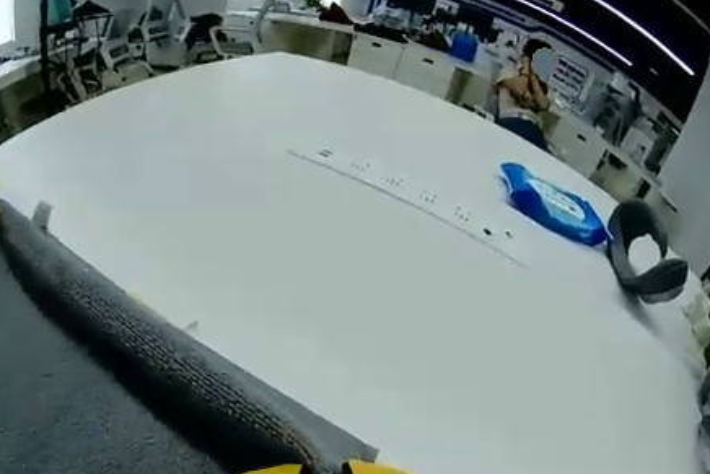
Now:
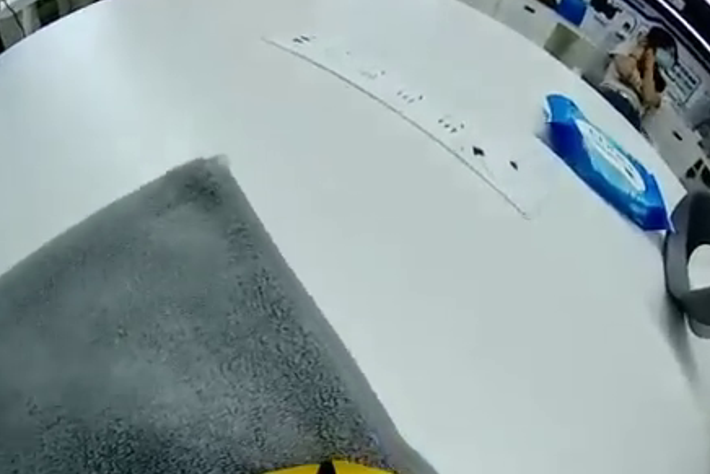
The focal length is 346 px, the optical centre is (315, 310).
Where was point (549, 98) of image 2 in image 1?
[503, 167]
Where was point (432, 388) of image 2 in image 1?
[533, 390]
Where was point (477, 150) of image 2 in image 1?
[487, 231]
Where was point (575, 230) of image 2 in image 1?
[556, 268]
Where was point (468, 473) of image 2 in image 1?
[567, 430]
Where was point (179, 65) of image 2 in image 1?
[238, 181]
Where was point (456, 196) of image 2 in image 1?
[491, 270]
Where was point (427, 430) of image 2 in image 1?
[542, 414]
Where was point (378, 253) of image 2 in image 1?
[475, 321]
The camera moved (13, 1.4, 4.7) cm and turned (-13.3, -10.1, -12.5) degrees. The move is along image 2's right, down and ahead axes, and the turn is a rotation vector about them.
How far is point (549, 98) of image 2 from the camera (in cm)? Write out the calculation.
In image 1: (503, 167)
Lens distortion: too large to triangulate
Depth: about 27.0 cm
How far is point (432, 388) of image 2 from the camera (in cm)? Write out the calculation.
In image 1: (533, 390)
Lens distortion: too large to triangulate
Depth: about 14.3 cm
